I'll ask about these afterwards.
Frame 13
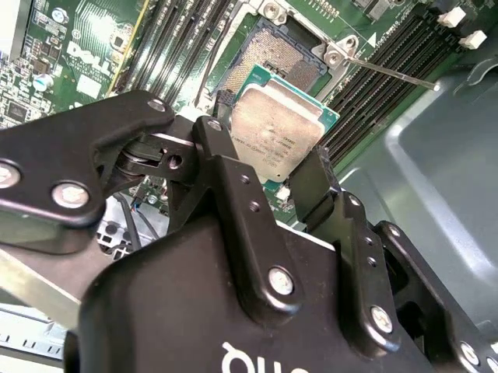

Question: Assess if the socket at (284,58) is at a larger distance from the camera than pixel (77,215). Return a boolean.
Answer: True

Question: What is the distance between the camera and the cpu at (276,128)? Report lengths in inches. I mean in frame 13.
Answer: Approx. 5.7 inches

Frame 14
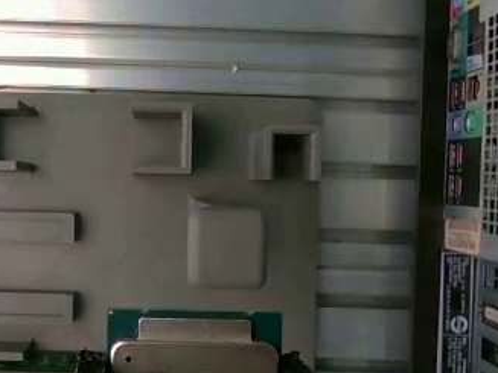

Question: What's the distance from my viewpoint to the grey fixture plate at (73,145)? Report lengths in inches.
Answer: Approx. 13.7 inches

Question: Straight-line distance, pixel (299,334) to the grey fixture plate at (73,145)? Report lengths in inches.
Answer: Approx. 6.9 inches

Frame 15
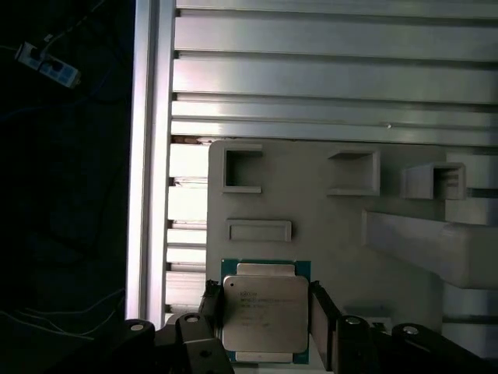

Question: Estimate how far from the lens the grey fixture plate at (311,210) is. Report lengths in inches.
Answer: Approx. 11.0 inches

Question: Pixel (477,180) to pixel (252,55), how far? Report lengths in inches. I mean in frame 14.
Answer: Approx. 5.7 inches

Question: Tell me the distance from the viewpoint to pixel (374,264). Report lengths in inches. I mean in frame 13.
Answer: Approx. 3.6 inches

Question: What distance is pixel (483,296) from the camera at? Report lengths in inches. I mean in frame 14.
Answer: Approx. 14.0 inches

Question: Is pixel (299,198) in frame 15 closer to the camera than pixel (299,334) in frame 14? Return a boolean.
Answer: True

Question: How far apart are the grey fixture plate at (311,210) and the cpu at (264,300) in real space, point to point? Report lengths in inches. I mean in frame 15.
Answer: Approx. 5.7 inches

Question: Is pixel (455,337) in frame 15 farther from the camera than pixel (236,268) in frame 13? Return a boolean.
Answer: True

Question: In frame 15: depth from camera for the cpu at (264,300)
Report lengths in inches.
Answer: Approx. 5.8 inches

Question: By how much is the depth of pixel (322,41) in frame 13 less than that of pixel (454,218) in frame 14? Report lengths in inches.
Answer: 6.8 inches

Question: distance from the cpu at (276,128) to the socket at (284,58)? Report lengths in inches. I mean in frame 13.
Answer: Approx. 2.6 inches

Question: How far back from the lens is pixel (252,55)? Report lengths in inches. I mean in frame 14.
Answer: Approx. 14.5 inches

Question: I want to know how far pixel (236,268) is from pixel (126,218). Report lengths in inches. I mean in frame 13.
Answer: Approx. 7.4 inches

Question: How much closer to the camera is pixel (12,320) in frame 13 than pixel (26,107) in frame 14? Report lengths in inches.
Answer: 3.6 inches

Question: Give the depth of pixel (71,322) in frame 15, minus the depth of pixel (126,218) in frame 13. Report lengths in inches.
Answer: 35.4 inches

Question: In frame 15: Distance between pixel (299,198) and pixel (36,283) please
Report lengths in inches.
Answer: Approx. 48.6 inches

